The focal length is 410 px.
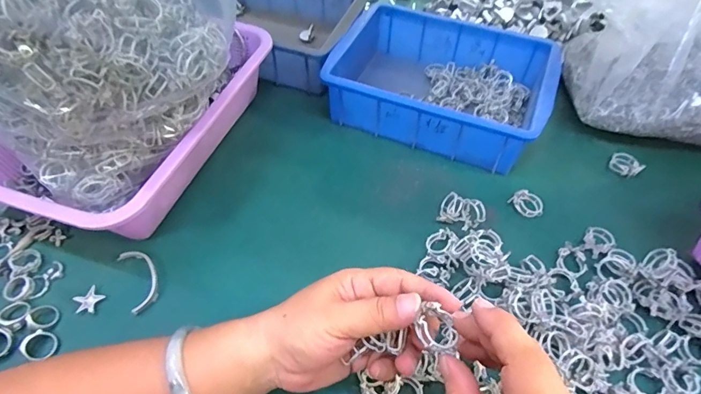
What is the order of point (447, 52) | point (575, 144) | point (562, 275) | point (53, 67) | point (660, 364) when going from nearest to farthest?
1. point (53, 67)
2. point (660, 364)
3. point (562, 275)
4. point (575, 144)
5. point (447, 52)

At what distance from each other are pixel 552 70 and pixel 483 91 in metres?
0.079

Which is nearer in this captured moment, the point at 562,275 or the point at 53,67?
the point at 53,67

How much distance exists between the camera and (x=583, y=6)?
55.9 cm

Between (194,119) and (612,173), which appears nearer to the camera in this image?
(194,119)

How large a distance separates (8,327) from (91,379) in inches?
6.16

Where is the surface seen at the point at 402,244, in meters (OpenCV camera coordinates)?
(0.051, 0.047, 0.402)

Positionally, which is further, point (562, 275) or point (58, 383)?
point (562, 275)

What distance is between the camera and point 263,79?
0.528m

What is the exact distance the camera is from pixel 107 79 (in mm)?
295

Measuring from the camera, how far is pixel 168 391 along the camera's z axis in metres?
0.250

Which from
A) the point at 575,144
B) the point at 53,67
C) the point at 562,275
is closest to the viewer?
the point at 53,67

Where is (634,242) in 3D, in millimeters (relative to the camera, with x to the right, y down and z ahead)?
(274, 44, 393)

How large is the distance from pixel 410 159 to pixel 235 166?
0.656 ft

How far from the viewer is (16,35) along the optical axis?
0.254m

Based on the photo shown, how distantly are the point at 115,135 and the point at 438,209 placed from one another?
1.011ft

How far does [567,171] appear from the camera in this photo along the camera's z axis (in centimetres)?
46.2

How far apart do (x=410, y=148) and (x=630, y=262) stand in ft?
0.801

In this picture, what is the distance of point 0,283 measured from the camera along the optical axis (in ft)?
1.213

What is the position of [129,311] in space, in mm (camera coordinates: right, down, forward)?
(-194, 101, 357)

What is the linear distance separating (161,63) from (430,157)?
0.958 feet

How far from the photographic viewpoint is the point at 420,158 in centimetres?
47.3

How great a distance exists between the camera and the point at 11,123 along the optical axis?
1.097 ft
